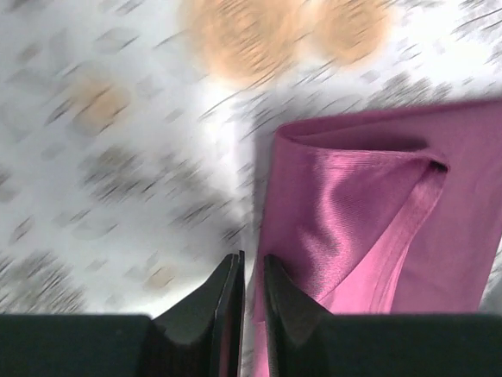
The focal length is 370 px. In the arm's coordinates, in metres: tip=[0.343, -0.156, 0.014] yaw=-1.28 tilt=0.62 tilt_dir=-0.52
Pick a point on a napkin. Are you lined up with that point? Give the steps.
Napkin: pixel (423, 198)
Spot straight below the gripper: (245, 252)
Gap right in the picture ≈ 0.089 m
Gap up in the picture ≈ 0.010 m
Picture right, in the arm's axes = (cos(yaw), sin(yaw)) = (cos(-1.28), sin(-1.28)) = (0.287, -0.958)
Picture up, in the arm's axes = (-sin(yaw), cos(yaw)) = (0.958, 0.287)
Move = gap right · picture right + gap up · picture up = 0.089 · (0.287, -0.958) + 0.010 · (0.958, 0.287) = (0.035, -0.082) m
New position = tip + move = (0.343, -0.156) + (0.035, -0.082) = (0.378, -0.238) m
Distance to move = √(0.035² + (-0.082)²) = 0.089 m
Lined up (within 0.02 m)? 0.089 ≥ 0.02, so no
